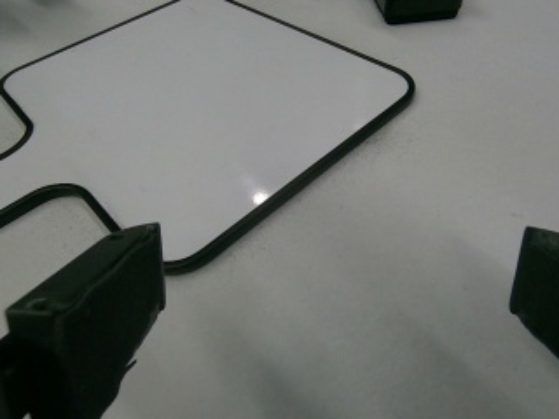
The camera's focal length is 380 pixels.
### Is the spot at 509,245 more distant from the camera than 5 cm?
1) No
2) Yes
2

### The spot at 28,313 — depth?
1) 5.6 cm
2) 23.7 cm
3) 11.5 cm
1

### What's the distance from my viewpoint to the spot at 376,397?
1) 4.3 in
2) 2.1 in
1

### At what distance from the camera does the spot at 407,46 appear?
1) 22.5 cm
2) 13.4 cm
1

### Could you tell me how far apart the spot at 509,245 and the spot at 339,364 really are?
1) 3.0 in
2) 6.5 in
1

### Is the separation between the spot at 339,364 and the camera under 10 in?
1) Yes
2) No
1

